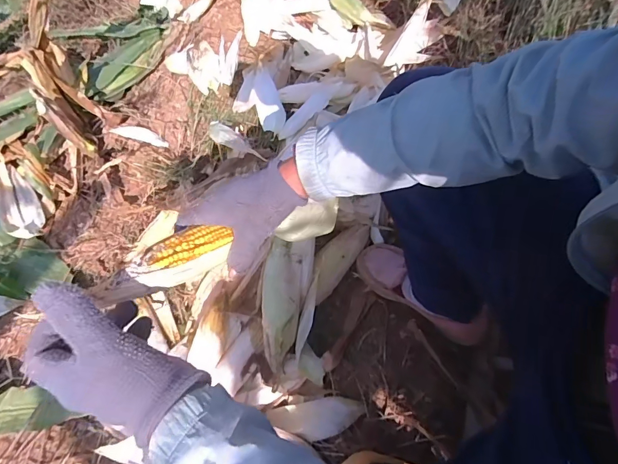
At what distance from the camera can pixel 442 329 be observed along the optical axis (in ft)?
2.197

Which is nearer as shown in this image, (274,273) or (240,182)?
(240,182)

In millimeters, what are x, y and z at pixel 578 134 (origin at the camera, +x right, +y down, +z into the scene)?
(168, -62, 248)

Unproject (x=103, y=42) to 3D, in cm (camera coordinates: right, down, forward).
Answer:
(-56.8, -52.2, 101.9)

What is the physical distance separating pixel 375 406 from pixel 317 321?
0.166 metres

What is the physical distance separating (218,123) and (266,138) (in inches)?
4.96

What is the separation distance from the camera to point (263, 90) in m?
0.824

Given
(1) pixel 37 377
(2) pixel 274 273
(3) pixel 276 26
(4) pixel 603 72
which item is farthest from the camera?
(3) pixel 276 26

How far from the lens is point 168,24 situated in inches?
41.77

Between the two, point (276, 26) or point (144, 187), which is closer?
point (144, 187)

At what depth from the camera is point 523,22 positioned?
82.1cm

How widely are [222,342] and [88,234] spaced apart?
406 millimetres

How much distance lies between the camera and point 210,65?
0.910 m

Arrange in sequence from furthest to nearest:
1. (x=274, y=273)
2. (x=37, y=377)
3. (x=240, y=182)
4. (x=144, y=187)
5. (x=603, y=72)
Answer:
(x=144, y=187)
(x=274, y=273)
(x=240, y=182)
(x=37, y=377)
(x=603, y=72)

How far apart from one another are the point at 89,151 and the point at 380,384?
0.771 m

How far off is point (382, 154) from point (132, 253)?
1.892ft

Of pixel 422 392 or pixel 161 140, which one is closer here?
pixel 422 392

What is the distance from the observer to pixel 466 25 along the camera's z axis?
0.818 m

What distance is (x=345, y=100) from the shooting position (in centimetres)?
86.3

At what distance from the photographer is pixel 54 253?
0.812m

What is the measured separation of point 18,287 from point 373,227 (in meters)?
0.704

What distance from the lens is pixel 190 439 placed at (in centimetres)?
23.9

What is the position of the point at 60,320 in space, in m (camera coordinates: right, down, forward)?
(-0.157, 0.055, 0.246)
